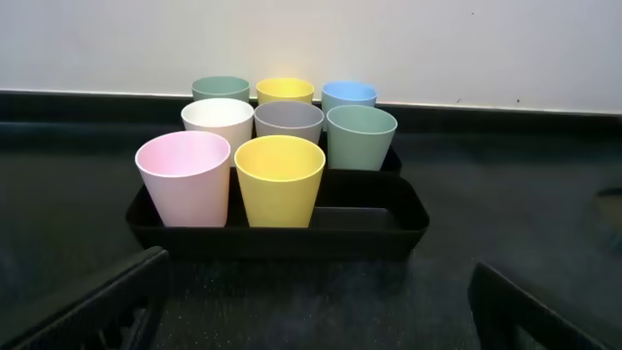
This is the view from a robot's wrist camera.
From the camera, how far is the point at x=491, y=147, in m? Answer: 0.494 meters
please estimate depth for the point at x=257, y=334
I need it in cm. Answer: 22.7 centimeters
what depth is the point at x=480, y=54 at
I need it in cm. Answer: 45.6 centimeters
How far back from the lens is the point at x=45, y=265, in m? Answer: 0.268 meters
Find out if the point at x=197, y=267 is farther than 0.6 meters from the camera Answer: nope
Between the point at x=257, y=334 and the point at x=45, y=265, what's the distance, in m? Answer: 0.196 meters
